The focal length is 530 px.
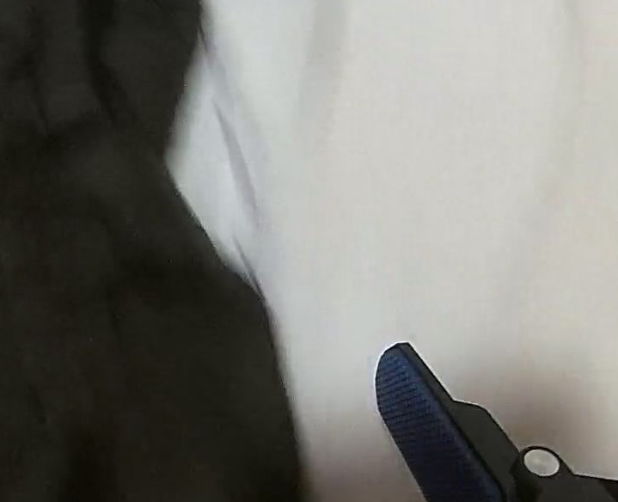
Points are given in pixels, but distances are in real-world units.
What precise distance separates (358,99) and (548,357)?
4.47 inches

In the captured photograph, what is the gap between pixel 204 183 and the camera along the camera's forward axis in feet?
0.661

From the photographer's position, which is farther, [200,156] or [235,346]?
[200,156]

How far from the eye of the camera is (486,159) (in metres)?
0.169

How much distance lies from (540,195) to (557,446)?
7.5cm

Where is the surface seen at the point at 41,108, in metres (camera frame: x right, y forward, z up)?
(-0.100, 0.178, 0.055)

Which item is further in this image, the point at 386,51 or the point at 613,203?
the point at 386,51

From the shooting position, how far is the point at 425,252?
0.165m

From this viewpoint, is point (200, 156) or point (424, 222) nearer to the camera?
point (424, 222)

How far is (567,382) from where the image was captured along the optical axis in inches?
5.37

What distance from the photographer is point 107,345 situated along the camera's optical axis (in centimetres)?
16.3

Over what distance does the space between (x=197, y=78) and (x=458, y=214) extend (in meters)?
0.132

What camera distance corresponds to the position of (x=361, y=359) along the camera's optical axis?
15.8cm

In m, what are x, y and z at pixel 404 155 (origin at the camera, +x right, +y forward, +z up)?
(0.034, 0.179, 0.032)

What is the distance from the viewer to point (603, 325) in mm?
139

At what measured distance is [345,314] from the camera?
16.5 cm

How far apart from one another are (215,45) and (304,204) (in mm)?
99

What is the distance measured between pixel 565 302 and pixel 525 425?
36 millimetres

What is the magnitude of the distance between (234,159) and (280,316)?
67 mm

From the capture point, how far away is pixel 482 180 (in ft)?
0.548

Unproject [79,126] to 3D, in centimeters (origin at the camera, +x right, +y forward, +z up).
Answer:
(-8.3, 17.7, 4.6)
